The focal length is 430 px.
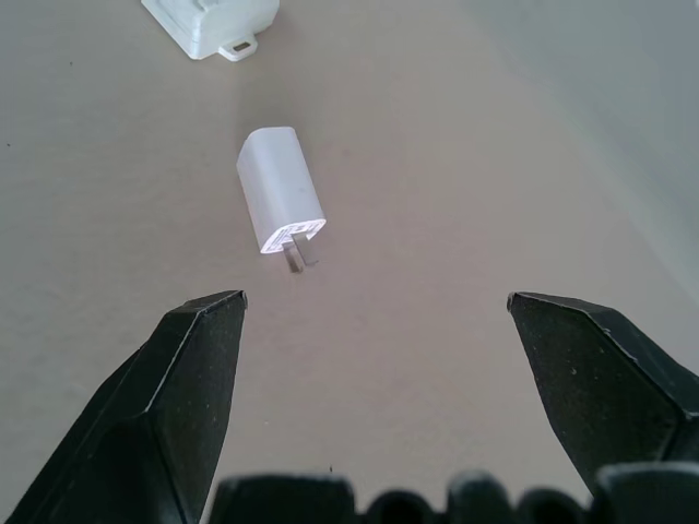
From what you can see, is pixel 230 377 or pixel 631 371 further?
pixel 230 377

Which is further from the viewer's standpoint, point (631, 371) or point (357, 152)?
point (357, 152)

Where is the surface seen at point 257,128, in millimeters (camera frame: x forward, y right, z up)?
(233, -47, 72)

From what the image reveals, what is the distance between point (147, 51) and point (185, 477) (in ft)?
0.712

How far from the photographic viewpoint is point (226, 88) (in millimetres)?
231

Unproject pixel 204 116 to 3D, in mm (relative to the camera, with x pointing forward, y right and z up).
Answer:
(221, -71, 75)

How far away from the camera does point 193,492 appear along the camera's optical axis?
0.068 meters

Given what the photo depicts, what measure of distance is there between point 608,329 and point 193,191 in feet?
0.608

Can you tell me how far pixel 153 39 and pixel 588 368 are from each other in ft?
0.785

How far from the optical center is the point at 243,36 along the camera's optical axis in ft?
0.783

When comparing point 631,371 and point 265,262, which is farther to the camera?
point 265,262

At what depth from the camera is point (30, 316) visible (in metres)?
0.165

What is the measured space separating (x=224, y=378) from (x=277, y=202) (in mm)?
113

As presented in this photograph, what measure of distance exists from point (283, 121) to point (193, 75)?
51 mm

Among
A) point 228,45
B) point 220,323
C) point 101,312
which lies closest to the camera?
point 220,323

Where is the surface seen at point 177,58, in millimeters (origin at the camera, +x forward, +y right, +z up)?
(222, -86, 106)

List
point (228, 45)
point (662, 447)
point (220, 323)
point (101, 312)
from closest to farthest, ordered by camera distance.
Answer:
point (662, 447) → point (220, 323) → point (101, 312) → point (228, 45)

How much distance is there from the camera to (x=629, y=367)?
6.5 cm

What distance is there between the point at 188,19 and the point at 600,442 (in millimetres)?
227

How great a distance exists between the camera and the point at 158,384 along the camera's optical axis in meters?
0.062

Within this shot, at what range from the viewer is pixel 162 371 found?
64 millimetres

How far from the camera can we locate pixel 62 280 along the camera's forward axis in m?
0.174

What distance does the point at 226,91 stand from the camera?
0.755 ft
